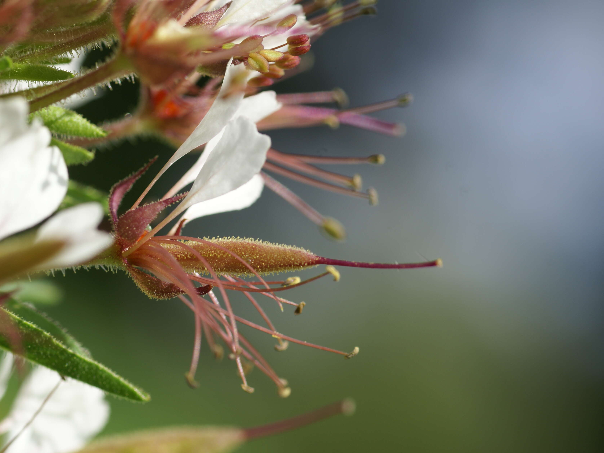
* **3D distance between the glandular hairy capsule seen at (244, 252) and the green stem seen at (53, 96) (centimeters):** 1.3
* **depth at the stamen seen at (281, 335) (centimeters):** 5.0
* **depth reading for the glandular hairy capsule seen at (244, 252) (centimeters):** 4.6
